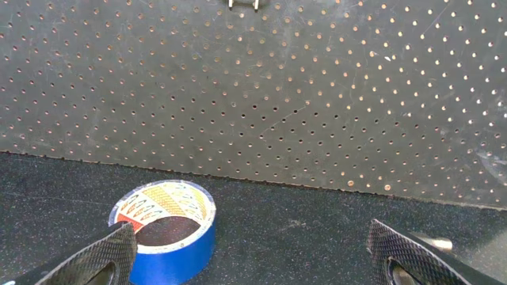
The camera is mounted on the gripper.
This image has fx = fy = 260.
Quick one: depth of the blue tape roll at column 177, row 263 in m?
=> The scene depth at the blue tape roll at column 177, row 263 is 0.217 m.
